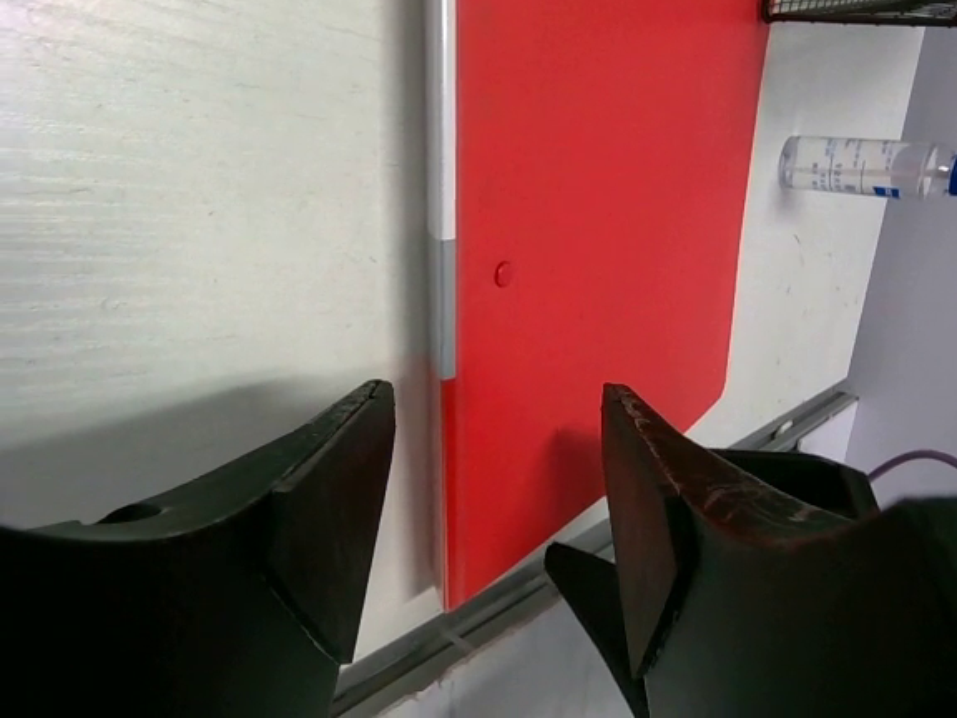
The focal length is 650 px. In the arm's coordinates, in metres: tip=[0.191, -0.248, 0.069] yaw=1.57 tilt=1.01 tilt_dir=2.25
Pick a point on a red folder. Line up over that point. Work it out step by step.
Red folder: at (607, 153)
Where the gripper would land: (340, 342)
Error right in the image ≈ 0.105 m
Error up in the image ≈ 0.047 m
Image right, in the arm's axes = (cos(yaw), sin(yaw)) = (cos(1.57), sin(1.57)) = (0.001, 1.000)
Image up, in the arm's axes = (-sin(yaw), cos(yaw)) = (-1.000, 0.001)
Move = error right × image right + error up × image up = 0.105 × (0.001, 1.000) + 0.047 × (-1.000, 0.001) = (-0.047, 0.105) m
New position = tip + move = (0.191, -0.248) + (-0.047, 0.105) = (0.144, -0.143) m
Length of the move = √((-0.047)² + 0.105²) = 0.115 m
Lined up before the move (within 0.02 m)? 0.115 ≥ 0.02, so no
